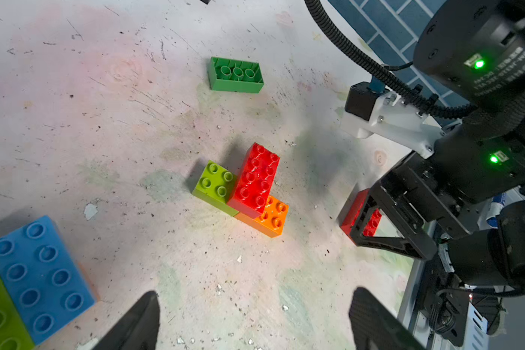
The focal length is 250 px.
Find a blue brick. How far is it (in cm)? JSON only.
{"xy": [36, 278], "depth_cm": 15.2}
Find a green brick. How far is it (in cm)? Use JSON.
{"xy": [236, 75], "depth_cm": 30.1}
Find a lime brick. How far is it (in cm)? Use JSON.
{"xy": [215, 180], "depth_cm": 24.3}
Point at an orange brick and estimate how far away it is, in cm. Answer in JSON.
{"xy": [269, 218], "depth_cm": 25.1}
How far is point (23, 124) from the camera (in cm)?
21.2
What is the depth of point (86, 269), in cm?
19.3
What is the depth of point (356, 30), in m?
0.560
